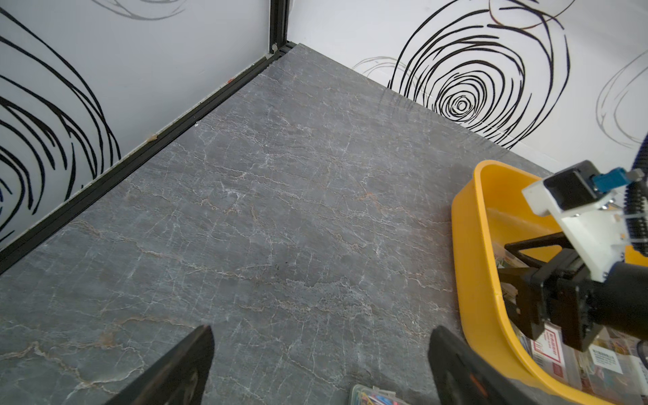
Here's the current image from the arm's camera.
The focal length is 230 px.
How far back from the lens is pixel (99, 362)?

Looks like 17.5 cm.

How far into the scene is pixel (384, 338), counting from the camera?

Looks like 23.2 cm.

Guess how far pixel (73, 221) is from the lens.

Pixel (73, 221) sits about 22.0 cm away.

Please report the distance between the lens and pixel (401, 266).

Somewhere near 27.9 cm.

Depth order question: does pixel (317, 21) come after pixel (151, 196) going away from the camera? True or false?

True.

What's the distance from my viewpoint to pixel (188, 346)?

Around 7.9 cm.

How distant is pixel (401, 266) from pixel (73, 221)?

About 34.9 cm.

